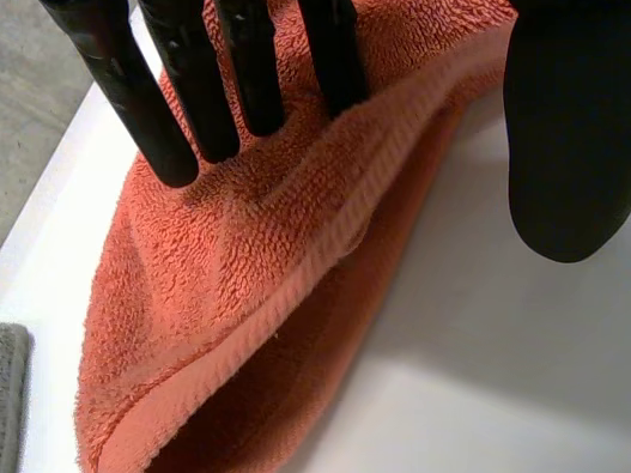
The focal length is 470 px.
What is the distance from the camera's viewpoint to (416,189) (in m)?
0.15

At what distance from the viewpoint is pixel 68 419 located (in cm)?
25.7

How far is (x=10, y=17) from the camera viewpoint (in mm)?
580

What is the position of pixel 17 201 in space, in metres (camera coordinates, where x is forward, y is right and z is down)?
(0.598, -0.377, -0.044)

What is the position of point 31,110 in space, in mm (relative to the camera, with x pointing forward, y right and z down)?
(601, -362, -160)

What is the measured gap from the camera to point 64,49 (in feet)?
2.04

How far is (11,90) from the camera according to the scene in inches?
23.07

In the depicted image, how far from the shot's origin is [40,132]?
0.61 meters

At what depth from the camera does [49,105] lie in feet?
2.02

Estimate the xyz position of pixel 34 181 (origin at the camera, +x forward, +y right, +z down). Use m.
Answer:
(0.606, -0.361, -0.071)

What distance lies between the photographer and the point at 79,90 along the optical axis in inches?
24.96

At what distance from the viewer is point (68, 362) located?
0.943ft
